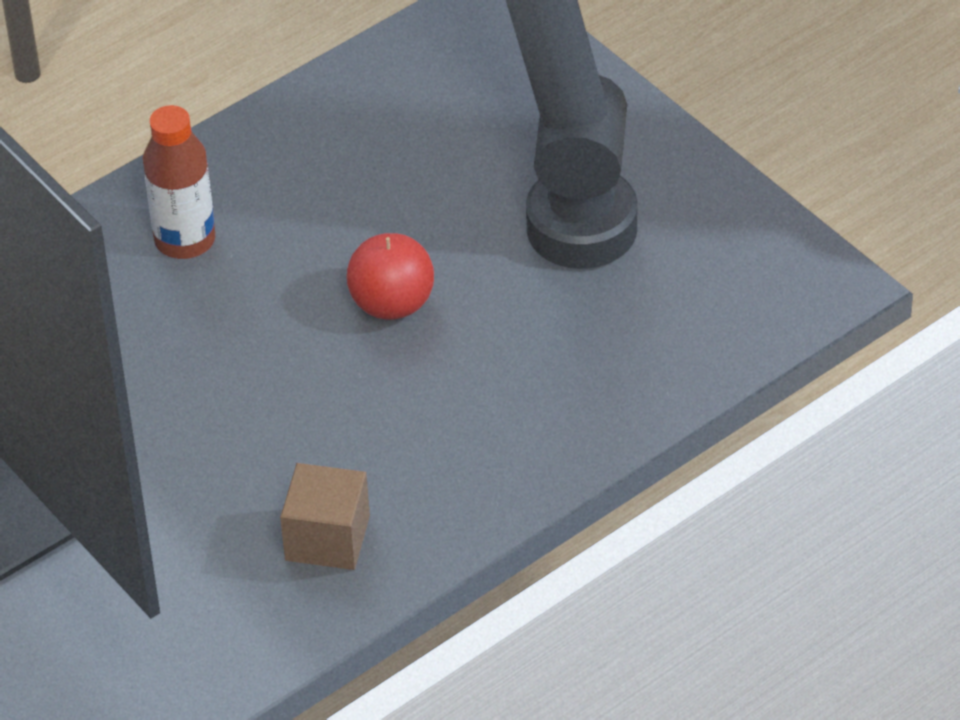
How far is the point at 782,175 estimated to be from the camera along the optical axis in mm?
3663

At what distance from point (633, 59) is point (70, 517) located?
4.954 feet

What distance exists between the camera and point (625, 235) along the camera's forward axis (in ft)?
8.965

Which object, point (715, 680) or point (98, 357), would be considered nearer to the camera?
point (98, 357)

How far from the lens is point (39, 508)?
8.484 ft

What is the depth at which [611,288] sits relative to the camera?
8.951 ft

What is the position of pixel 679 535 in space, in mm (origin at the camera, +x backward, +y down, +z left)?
(-2239, 109, -124)

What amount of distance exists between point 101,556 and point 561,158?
500 millimetres

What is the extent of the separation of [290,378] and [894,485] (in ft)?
1.672

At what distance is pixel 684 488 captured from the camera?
2.248 m

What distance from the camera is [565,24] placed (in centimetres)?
258.7

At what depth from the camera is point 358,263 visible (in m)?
2.682

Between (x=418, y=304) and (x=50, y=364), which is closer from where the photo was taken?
(x=50, y=364)

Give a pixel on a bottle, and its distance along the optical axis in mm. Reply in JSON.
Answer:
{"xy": [178, 186], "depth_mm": 2704}

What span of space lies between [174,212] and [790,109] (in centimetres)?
115.3

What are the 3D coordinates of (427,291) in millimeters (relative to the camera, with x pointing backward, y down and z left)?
(-2690, -51, 39)

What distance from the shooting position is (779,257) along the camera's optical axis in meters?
2.745

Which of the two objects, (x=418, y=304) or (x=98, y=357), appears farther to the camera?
(x=418, y=304)
